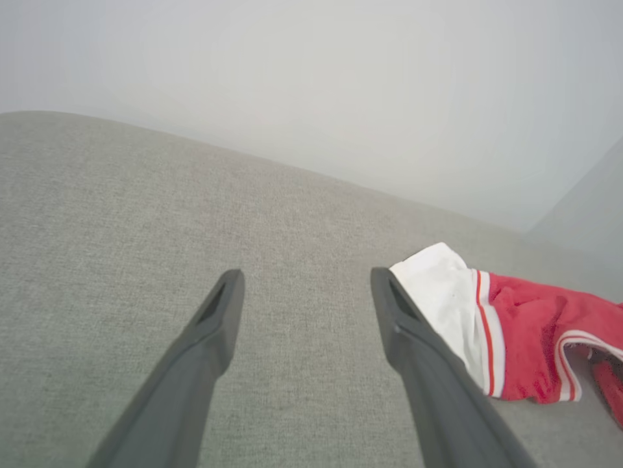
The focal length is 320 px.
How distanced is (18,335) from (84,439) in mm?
67

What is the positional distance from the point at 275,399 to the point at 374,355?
0.072 metres

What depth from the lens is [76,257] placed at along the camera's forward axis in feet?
0.663

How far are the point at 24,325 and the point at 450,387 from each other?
8.17 inches

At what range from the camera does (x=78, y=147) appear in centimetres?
28.1

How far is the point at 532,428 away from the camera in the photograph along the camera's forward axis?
217 mm

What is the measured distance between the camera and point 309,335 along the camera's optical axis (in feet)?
0.689

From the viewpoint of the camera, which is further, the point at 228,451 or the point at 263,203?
the point at 263,203

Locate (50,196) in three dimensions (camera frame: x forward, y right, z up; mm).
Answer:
(229, -193, 28)

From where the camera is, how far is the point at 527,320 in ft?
0.858

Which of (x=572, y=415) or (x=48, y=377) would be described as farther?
(x=572, y=415)

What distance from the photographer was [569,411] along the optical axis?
23.7cm

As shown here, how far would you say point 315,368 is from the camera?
0.645 feet

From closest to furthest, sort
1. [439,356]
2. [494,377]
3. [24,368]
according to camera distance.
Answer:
[439,356]
[24,368]
[494,377]

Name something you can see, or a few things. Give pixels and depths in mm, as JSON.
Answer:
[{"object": "garment", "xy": [546, 331], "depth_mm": 270}]

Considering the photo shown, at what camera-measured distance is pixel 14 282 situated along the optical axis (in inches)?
7.02

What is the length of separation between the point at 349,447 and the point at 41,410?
152 mm

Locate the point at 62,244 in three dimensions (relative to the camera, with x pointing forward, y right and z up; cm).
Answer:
(20.5, -16.4, -0.7)
